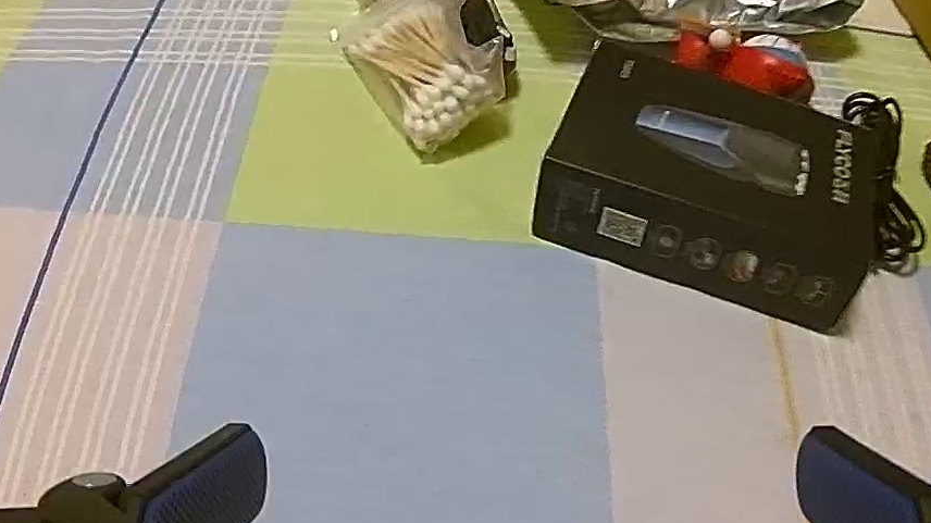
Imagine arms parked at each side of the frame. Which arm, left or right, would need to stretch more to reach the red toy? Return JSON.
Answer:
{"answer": "left"}
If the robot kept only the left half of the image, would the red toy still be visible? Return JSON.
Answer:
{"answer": "no"}
